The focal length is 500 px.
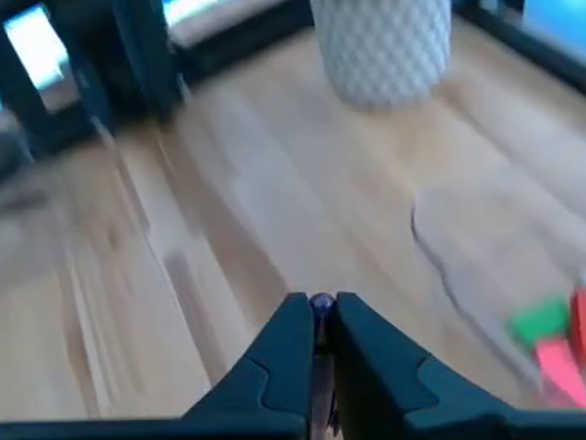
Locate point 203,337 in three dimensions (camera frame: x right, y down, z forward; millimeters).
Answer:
(-73, 97, 404)

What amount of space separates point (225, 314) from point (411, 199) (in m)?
0.192

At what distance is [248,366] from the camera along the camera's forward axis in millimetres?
71

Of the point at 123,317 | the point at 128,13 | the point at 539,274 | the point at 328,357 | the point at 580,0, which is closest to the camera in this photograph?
the point at 328,357

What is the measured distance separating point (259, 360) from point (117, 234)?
1.500 ft

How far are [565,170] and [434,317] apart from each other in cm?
18.2

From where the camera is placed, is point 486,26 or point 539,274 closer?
point 539,274

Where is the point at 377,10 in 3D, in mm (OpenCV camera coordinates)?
(74, -183, 442)

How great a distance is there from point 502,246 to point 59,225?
1.421ft

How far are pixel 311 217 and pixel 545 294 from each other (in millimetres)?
200

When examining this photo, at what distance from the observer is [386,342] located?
8.1 cm

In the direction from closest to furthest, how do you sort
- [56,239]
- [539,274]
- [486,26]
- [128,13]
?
1. [128,13]
2. [539,274]
3. [56,239]
4. [486,26]

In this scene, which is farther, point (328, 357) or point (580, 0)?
point (580, 0)

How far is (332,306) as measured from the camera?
0.099m

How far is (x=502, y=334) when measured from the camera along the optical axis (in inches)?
14.10

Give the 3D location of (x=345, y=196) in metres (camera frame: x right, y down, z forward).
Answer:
(0.048, -0.022, 0.468)

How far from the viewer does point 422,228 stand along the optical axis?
42.9cm

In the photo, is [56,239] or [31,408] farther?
[56,239]

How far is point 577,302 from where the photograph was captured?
34.1cm

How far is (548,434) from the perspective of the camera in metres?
0.035

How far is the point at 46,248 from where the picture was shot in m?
0.505

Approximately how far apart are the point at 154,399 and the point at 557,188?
371mm

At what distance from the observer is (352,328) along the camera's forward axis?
0.282 ft
